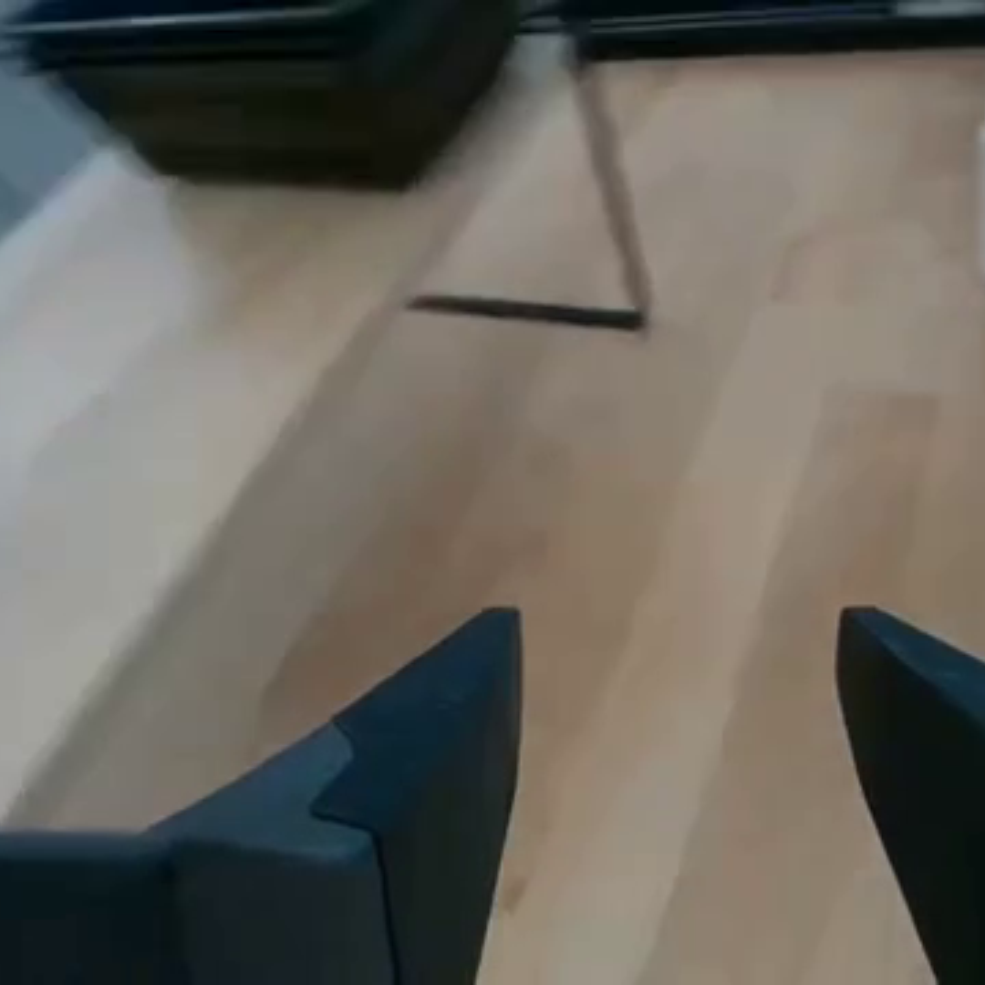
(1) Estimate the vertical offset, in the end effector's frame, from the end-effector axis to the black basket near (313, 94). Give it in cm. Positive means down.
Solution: -8.0
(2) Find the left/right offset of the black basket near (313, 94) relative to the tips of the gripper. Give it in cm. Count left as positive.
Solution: +9.6
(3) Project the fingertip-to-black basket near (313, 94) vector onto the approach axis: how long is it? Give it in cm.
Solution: 19.4
